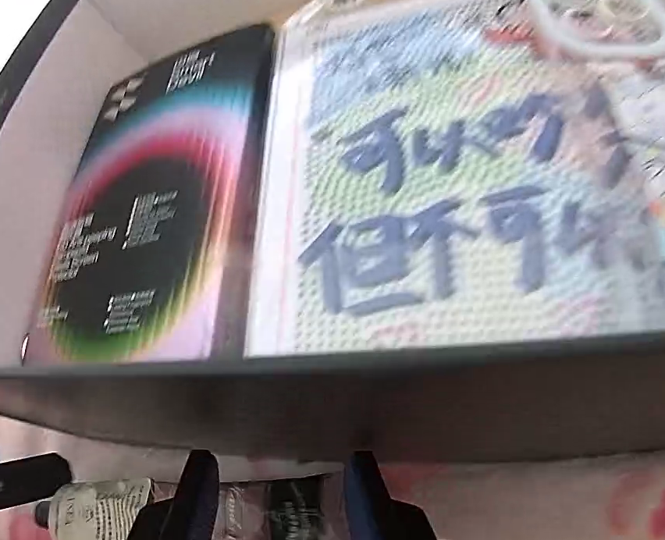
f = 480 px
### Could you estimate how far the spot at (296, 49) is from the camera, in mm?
roughly 203 millimetres

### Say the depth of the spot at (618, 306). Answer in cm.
roughly 11.4 centimetres

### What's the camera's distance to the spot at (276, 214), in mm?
roughly 163 millimetres

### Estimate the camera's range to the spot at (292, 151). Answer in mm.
roughly 174 millimetres

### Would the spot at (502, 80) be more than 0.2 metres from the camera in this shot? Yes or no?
no

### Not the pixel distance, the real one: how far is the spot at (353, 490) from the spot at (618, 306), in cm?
roughly 8.5 centimetres

